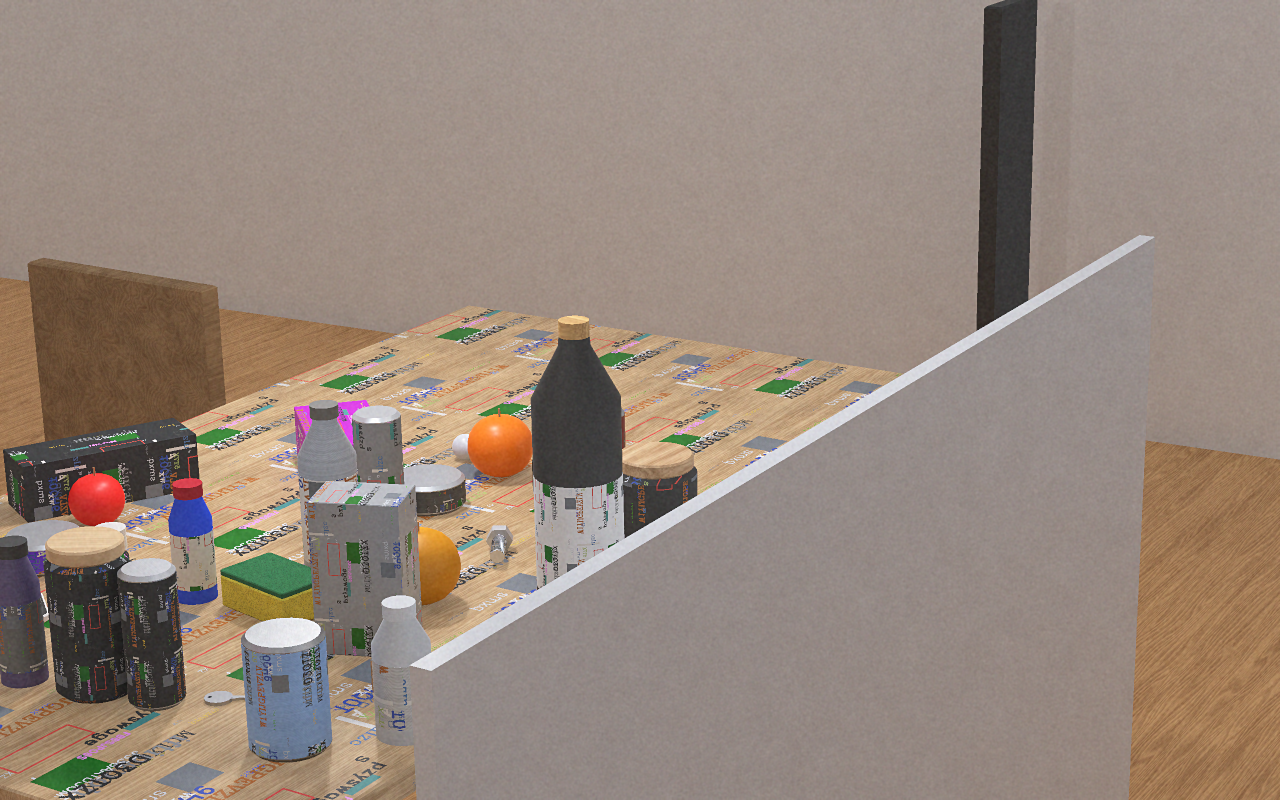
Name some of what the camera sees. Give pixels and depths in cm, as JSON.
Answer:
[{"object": "jar", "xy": [86, 613], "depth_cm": 223.1}, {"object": "sponge", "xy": [268, 588], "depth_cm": 242.1}]

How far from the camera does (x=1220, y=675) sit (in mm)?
4157

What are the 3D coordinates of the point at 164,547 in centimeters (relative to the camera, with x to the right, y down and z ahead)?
(-51.7, 16.0, 264.5)

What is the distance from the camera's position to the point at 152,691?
2.236 meters

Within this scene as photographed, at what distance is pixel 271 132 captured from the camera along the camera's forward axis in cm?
625.9

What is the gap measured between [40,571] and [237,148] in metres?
3.876

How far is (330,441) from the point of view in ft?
8.248

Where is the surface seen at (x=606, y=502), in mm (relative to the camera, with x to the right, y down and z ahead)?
(-32, 99, 2360)

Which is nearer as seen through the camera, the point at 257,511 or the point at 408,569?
the point at 408,569

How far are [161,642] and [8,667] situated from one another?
176mm

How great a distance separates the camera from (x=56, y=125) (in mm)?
6606

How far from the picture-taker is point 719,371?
3.221m

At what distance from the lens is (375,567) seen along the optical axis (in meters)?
2.324

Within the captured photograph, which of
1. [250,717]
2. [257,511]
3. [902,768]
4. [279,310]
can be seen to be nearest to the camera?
[250,717]

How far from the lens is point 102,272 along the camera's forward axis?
4500 mm

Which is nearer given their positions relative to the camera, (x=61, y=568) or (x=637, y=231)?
(x=61, y=568)

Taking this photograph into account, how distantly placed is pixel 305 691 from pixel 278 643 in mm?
49

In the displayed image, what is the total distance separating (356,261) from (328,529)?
13.040ft
